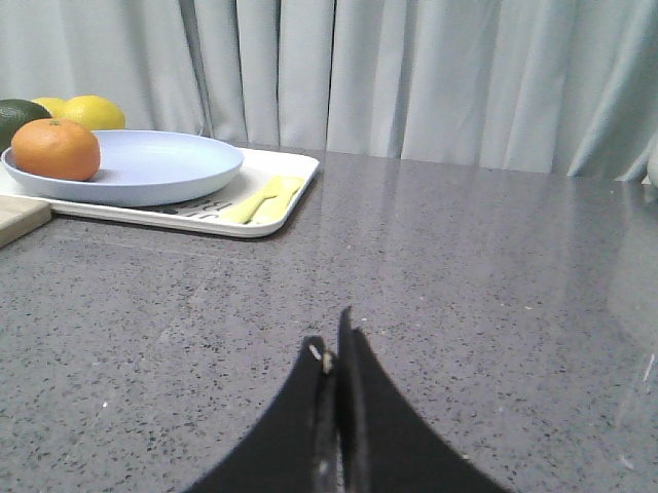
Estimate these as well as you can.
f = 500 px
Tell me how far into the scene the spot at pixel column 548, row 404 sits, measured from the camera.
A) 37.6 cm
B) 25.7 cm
B
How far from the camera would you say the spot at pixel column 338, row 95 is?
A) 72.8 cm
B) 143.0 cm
A
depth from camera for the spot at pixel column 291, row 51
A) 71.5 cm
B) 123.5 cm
A
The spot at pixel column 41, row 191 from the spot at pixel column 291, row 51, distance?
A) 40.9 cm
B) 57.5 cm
A
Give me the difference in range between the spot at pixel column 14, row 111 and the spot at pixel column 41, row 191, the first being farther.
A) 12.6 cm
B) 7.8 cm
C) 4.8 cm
A
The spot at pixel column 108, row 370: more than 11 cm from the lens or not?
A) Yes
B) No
A
